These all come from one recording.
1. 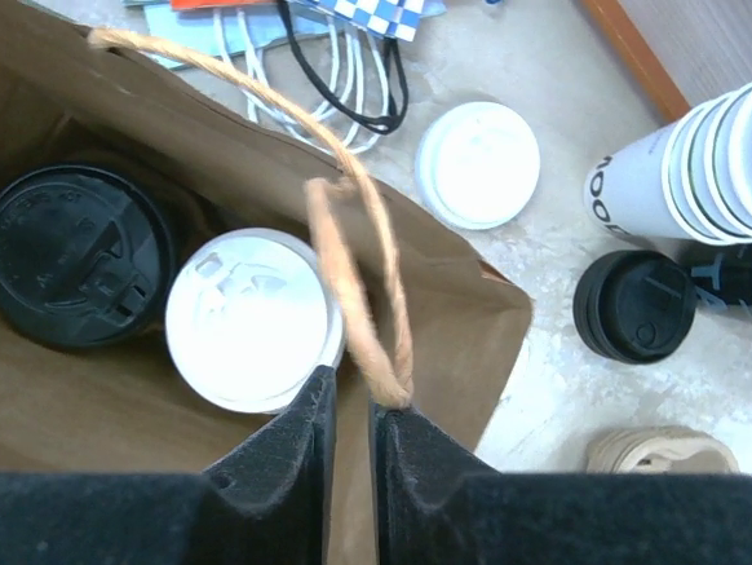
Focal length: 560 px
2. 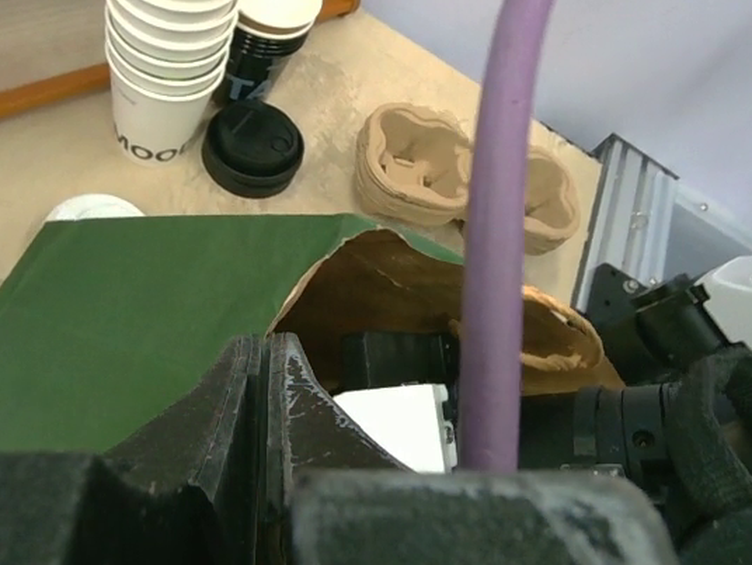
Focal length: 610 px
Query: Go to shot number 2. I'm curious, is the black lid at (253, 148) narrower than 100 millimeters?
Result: Yes.
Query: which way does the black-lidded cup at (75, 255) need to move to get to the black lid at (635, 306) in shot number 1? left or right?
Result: right
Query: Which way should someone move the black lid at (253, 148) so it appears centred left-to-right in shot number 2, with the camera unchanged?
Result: right
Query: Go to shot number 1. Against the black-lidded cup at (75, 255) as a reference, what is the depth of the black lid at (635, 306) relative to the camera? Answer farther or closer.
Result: farther
